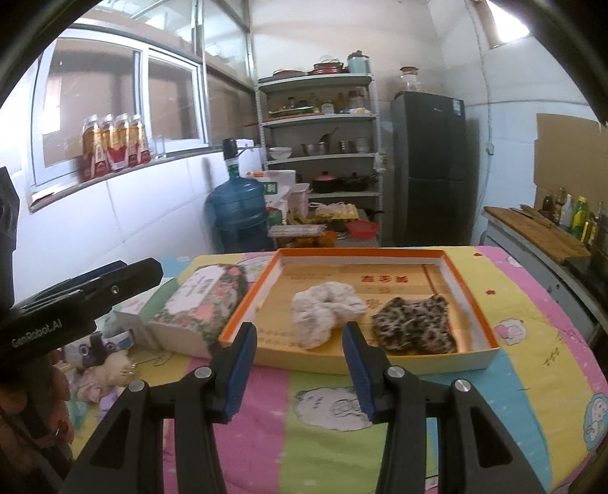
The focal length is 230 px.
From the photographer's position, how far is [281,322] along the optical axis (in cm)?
29.2

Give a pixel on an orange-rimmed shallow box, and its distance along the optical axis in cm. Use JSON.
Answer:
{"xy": [249, 294], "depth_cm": 30.3}

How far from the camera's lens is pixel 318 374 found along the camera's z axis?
22.1 cm

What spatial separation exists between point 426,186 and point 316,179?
3.205ft

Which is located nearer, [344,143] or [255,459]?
[255,459]

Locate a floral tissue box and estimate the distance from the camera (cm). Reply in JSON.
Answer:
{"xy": [203, 296], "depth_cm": 26.6}

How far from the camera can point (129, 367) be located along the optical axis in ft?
0.66

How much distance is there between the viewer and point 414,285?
329mm

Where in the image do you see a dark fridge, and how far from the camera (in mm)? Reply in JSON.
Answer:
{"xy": [429, 167], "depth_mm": 1553}

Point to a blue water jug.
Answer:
[238, 212]

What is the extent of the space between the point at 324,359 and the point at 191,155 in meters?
1.01

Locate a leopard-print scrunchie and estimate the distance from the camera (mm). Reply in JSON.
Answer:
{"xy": [414, 326], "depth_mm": 219}

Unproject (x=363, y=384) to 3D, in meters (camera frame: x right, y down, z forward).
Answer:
(0.024, 0.047, 0.081)

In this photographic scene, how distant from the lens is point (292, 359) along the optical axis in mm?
216

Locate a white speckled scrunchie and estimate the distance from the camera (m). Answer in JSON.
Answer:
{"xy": [325, 317], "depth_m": 0.241}

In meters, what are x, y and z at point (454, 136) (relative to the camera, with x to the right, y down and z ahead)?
(1.234, -1.039, 1.361)

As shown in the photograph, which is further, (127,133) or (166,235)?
(166,235)

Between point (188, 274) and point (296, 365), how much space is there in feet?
1.09

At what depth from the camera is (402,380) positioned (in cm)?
7.4

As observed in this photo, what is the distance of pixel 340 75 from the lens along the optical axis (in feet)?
4.72

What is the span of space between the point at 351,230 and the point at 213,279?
1.06m

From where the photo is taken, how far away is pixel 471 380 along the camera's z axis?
0.564 ft

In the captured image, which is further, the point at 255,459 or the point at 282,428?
the point at 282,428
